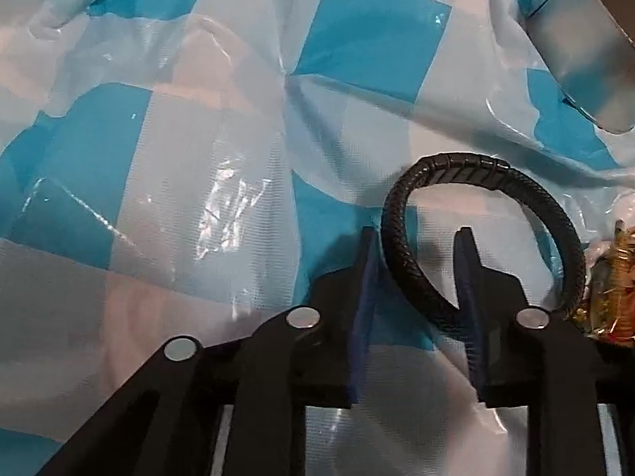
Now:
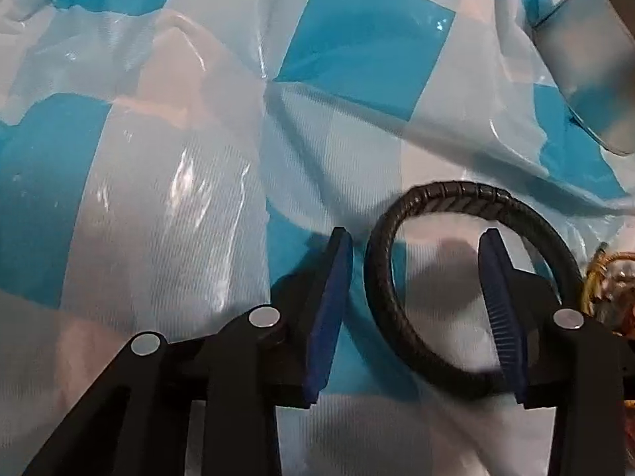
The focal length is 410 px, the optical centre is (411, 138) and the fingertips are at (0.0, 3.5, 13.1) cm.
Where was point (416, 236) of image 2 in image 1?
[427, 199]
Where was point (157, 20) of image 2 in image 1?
[185, 24]
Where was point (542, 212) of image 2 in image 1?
[540, 181]
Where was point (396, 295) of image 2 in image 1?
[411, 251]
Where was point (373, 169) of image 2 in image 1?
[385, 145]
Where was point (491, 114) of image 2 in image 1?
[488, 97]
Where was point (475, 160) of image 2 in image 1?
[475, 136]
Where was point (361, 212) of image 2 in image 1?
[376, 182]
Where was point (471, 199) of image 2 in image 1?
[474, 169]
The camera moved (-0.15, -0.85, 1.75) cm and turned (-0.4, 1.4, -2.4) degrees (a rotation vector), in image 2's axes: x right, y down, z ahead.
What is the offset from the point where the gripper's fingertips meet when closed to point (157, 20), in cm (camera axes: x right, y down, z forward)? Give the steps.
Same point in image 1: (185, 24)
Lens distortion: too large to triangulate
Depth by eye ≈ 11.4 cm
Right of the camera ≈ -8.5 cm
Down from the camera ≈ -3.9 cm
From the fingertips = (right, down, depth) - fingertips = (-8.5, -3.9, 11.4) - (0.0, 3.5, 13.1) = (-8.5, -7.4, -1.7) cm
Between the fingers? no
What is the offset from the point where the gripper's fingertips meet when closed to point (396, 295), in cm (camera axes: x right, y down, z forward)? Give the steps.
Same point in image 1: (411, 251)
Lens distortion: too large to triangulate
Depth by eye ≈ 11.1 cm
Right of the camera ≈ -0.4 cm
Down from the camera ≈ 4.5 cm
From the fingertips = (right, down, depth) - fingertips = (-0.4, 4.5, 11.1) - (0.0, 3.5, 13.1) = (-0.4, 1.0, -2.0) cm
Between the fingers? yes
